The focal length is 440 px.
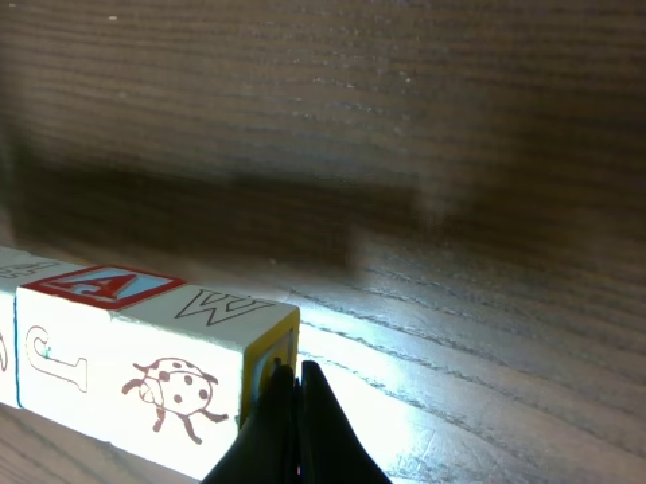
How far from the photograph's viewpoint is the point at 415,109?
12.5 centimetres

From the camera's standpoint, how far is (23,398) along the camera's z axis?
0.099 m

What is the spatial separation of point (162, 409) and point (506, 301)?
0.312ft

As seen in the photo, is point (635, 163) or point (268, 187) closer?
point (635, 163)

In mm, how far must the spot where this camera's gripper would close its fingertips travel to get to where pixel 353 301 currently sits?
51

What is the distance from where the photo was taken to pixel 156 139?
0.150 m

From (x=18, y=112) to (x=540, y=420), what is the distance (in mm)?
215

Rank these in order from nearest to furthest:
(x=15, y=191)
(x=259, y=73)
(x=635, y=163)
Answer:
(x=635, y=163)
(x=259, y=73)
(x=15, y=191)

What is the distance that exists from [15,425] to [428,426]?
0.192 metres

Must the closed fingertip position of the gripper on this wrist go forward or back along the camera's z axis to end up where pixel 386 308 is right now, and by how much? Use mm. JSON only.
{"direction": "forward", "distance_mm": 42}

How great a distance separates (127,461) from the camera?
0.178 meters

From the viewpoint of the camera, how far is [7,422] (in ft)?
0.649

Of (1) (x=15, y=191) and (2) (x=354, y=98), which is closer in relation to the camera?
(2) (x=354, y=98)

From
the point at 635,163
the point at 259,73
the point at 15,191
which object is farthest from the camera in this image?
the point at 15,191

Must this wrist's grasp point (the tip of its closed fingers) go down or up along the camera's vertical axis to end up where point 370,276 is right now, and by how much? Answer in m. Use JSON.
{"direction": "up", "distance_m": 0.024}

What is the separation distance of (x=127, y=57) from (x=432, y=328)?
0.137m

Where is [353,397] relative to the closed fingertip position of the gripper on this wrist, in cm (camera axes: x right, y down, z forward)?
(1.8, 1.7, 5.0)

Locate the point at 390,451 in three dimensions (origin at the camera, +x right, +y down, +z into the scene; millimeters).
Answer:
(22, 68, 144)

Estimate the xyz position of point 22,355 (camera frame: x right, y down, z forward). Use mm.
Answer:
(-71, 27, 97)

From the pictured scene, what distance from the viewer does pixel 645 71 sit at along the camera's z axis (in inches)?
4.34

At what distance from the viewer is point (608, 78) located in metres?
0.112

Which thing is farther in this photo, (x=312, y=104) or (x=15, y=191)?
(x=15, y=191)

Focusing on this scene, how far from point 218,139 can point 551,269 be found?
10.7cm

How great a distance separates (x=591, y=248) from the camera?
119 millimetres

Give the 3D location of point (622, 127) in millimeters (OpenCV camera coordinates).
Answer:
(73, -28, 113)

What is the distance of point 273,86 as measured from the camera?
5.32 inches

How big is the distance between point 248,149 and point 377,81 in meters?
0.045
